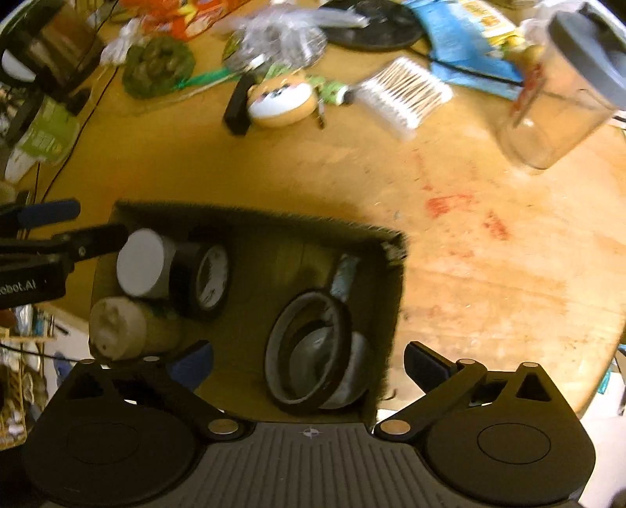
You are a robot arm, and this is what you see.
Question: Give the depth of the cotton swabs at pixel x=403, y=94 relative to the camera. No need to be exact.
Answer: about 24 centimeters

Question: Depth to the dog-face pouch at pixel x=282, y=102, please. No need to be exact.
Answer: about 24 centimeters

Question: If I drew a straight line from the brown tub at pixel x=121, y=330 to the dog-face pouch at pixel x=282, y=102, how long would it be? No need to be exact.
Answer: about 23 centimeters

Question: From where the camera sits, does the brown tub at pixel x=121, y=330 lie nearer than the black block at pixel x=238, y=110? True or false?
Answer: true

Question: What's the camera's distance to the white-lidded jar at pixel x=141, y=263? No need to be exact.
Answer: about 20 centimeters

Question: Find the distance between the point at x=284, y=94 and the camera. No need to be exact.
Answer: about 23 centimeters

